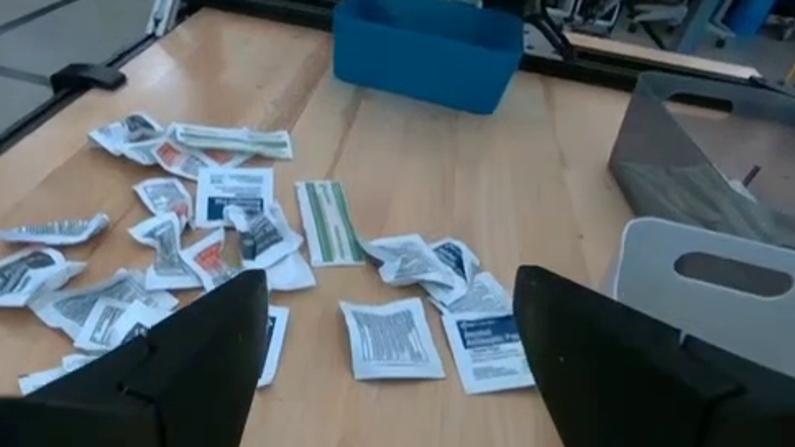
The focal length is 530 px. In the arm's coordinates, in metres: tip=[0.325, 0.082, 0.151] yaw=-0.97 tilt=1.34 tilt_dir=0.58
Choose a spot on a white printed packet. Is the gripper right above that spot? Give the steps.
White printed packet: at (69, 232)
Going straight down, the gripper lands: below the picture
Offset right in the picture ≈ -0.159 m
Offset up in the picture ≈ 0.170 m
Picture right, in the arm's axes = (cos(yaw), sin(yaw)) = (cos(-0.97), sin(-0.97)) = (0.565, -0.825)
Picture up, in the arm's axes = (-sin(yaw), cos(yaw)) = (0.825, 0.565)
Move = offset right × picture right + offset up × picture up = -0.159 × (0.565, -0.825) + 0.170 × (0.825, 0.565) = (0.050, 0.227) m
Goal = tip + move = (0.325, 0.082) + (0.050, 0.227) = (0.375, 0.309) m
Distance to move = √(0.050² + 0.227²) = 0.232 m
Lined up (within 0.02 m)? 0.232 ≥ 0.02, so no
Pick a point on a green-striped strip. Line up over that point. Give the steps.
Green-striped strip: at (311, 188)
Going straight down, the gripper lands: below the picture
Offset right in the picture ≈ -0.018 m
Offset up in the picture ≈ 0.245 m
Picture right, in the arm's axes = (cos(yaw), sin(yaw)) = (cos(-0.97), sin(-0.97)) = (0.565, -0.825)
Picture up, in the arm's axes = (-sin(yaw), cos(yaw)) = (0.825, 0.565)
Move = offset right × picture right + offset up × picture up = -0.018 × (0.565, -0.825) + 0.245 × (0.825, 0.565) = (0.192, 0.153) m
Goal = tip + move = (0.325, 0.082) + (0.192, 0.153) = (0.517, 0.235) m
Distance to move = √(0.192² + 0.153²) = 0.246 m
Lined up to begin with (within 0.02 m)? 0.246 ≥ 0.02, so no
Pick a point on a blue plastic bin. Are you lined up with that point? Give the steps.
Blue plastic bin: at (427, 48)
Going straight down, the gripper lands: below the picture
Offset right in the picture ≈ 0.079 m
Offset up in the picture ≈ 0.408 m
Picture right, in the arm's axes = (cos(yaw), sin(yaw)) = (cos(-0.97), sin(-0.97)) = (0.565, -0.825)
Picture up, in the arm's axes = (-sin(yaw), cos(yaw)) = (0.825, 0.565)
Move = offset right × picture right + offset up × picture up = 0.079 × (0.565, -0.825) + 0.408 × (0.825, 0.565) = (0.381, 0.165) m
Goal = tip + move = (0.325, 0.082) + (0.381, 0.165) = (0.706, 0.247) m
Distance to move = √(0.381² + 0.165²) = 0.415 m
Lined up (within 0.02 m)? 0.415 ≥ 0.02, so no
